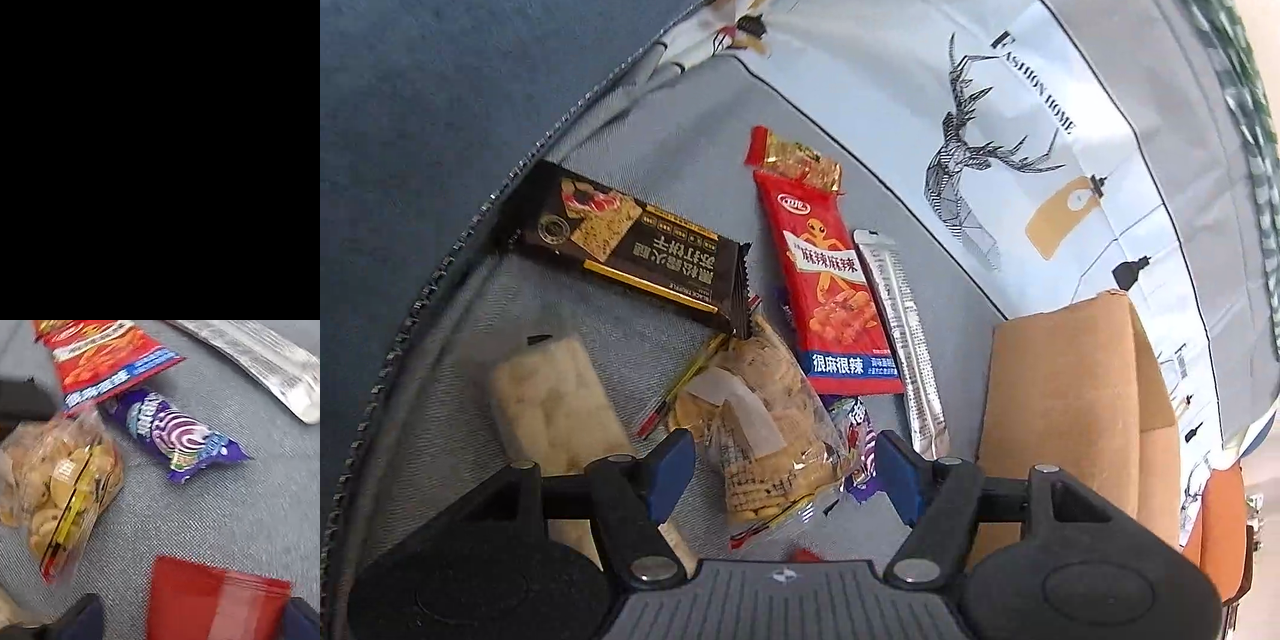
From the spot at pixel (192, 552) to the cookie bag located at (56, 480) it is 2.6 inches.
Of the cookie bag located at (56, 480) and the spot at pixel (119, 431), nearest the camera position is the cookie bag located at (56, 480).
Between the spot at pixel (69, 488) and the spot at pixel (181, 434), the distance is 2.2 inches.
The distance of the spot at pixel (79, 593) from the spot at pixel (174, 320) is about 7.1 inches.
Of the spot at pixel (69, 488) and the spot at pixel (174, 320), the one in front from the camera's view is the spot at pixel (69, 488).
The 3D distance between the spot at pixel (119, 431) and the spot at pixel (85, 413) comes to 1.6 inches.
